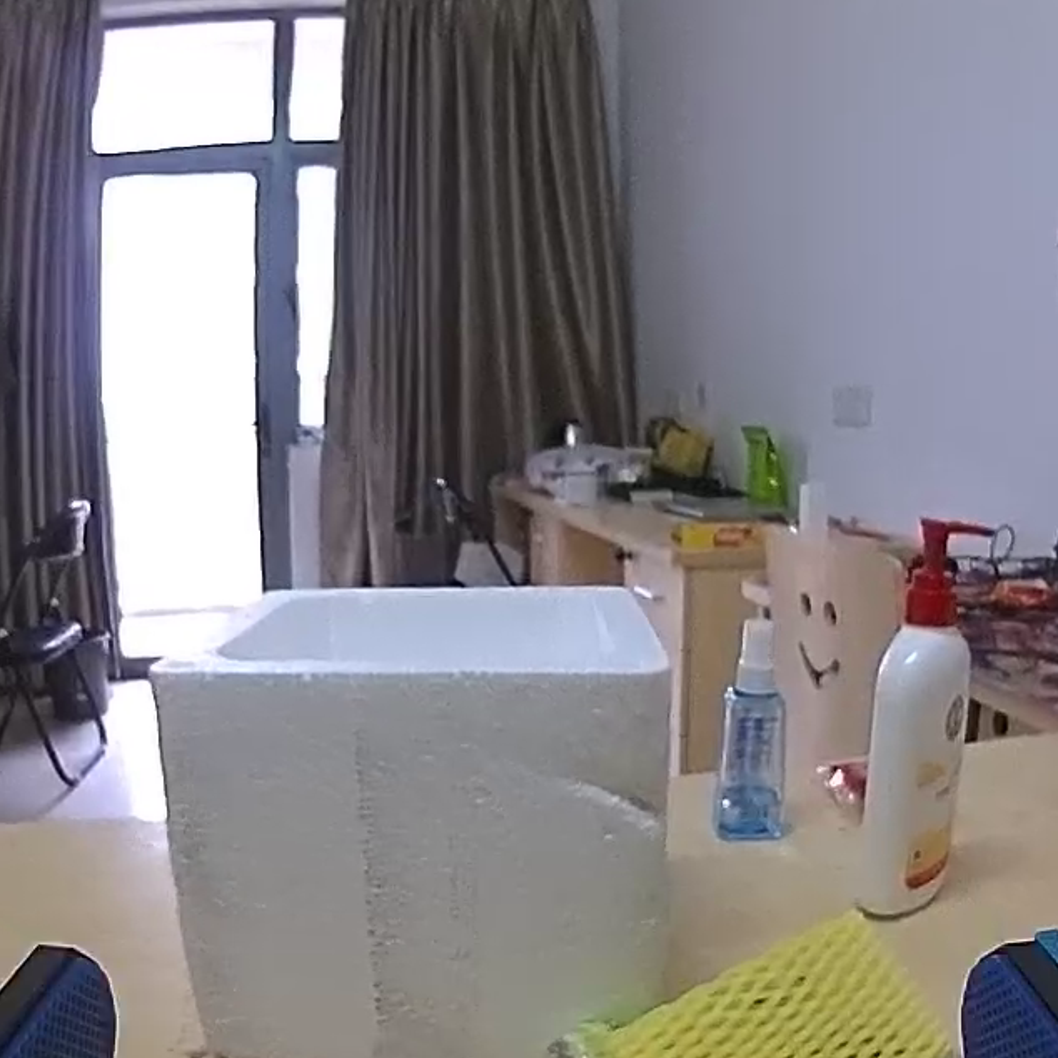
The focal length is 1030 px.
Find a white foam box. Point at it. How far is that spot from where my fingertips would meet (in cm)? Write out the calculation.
Where the fingertips would meet: at (534, 919), depth ≈ 13.1 cm
White foam box: at (411, 788), depth ≈ 33.5 cm
Forward = object depth - fingertip depth = 33.5 - 13.1 = 20.4 cm
Right of the fingertips ≈ -4.1 cm
Down from the fingertips ≈ 1.0 cm
Straight-line distance = √(forward² + right² + down²) = √(20.4² + (-4.1)² + 1.0²) = 20.8 cm
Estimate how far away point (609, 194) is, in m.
3.616
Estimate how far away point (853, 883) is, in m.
0.527
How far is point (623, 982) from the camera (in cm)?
35.4
